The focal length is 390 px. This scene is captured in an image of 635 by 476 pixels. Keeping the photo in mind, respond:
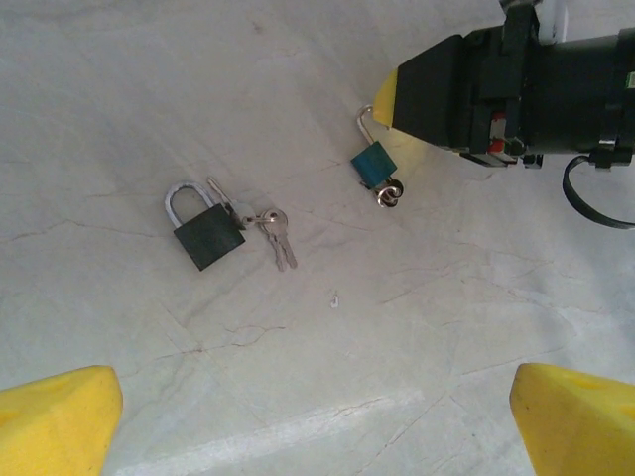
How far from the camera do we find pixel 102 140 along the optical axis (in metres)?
0.222

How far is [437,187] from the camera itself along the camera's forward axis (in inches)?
11.32

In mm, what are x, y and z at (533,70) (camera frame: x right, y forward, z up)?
(108, 188, 82)

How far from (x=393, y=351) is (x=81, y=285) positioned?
196 millimetres

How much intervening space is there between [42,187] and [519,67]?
9.79 inches

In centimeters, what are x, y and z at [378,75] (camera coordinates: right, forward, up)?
(4.8, 28.1, 11.9)

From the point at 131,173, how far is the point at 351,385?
7.45 inches

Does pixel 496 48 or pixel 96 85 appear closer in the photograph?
pixel 496 48

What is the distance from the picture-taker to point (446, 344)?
278 mm

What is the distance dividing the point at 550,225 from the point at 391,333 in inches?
6.65

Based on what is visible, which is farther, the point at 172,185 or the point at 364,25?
the point at 364,25

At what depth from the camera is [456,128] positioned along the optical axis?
203mm

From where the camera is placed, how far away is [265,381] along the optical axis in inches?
9.34

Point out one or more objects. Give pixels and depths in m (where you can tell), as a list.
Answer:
- small key (389, 191): 0.273 m
- ring (269, 220)
- black padlock (203, 231): 0.223 m

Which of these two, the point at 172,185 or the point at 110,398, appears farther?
the point at 172,185

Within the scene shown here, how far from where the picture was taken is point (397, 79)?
22.8 cm

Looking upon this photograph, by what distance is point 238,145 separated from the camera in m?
0.246

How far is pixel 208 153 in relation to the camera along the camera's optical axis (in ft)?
0.786
